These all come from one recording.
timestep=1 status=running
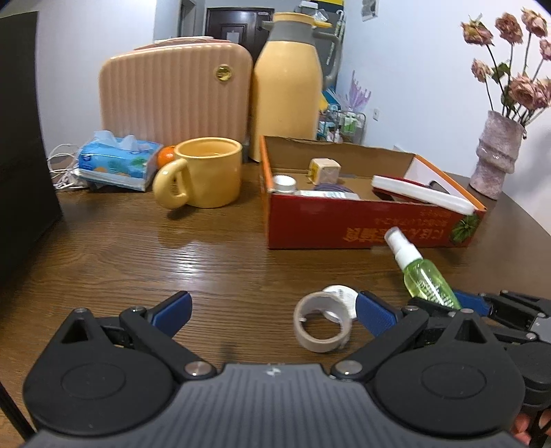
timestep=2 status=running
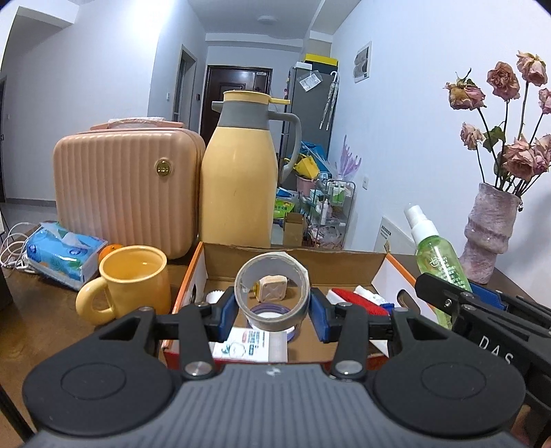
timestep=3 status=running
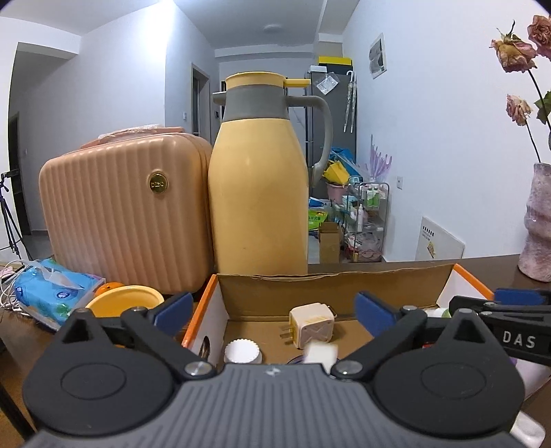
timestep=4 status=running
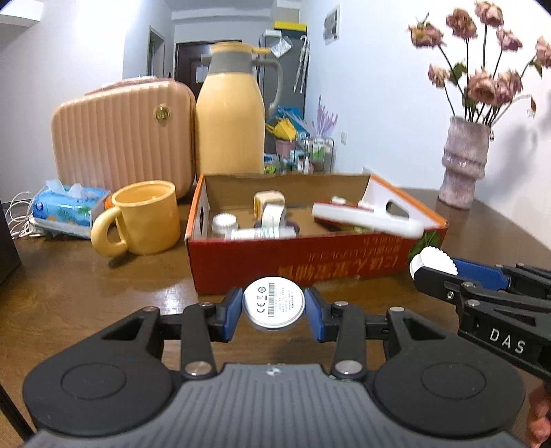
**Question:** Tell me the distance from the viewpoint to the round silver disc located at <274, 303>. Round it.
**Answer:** 6 in

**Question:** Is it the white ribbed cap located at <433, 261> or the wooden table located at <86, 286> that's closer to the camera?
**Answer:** the white ribbed cap

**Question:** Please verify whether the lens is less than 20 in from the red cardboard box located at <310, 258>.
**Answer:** yep

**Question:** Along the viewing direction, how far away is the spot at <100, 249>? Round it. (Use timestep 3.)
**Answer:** 13 in

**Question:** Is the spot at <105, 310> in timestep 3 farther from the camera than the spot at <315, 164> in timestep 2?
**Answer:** nope

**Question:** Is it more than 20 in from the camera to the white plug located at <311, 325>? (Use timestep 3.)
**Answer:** nope

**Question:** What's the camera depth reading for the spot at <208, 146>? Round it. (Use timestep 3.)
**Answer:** 14 in

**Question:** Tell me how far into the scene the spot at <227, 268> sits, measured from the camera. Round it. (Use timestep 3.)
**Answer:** 13 in

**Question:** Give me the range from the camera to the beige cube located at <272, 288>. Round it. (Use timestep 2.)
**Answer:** 15 in

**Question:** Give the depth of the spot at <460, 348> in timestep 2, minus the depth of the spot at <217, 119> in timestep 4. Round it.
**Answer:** -14 in

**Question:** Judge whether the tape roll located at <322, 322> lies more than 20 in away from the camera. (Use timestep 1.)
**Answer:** nope

